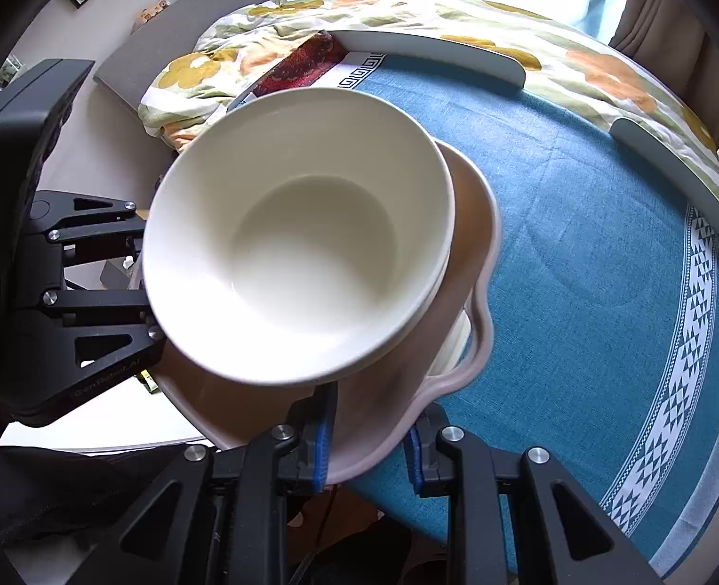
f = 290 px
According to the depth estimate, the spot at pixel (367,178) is 129 millimeters from the camera.
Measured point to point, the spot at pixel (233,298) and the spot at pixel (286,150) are 76 millimeters apart.
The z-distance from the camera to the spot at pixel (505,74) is 204 millimeters.
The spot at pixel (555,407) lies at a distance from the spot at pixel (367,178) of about 175 millimeters.
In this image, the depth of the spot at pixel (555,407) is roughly 142 millimeters.
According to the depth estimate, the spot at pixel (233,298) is 128 millimeters from the camera.
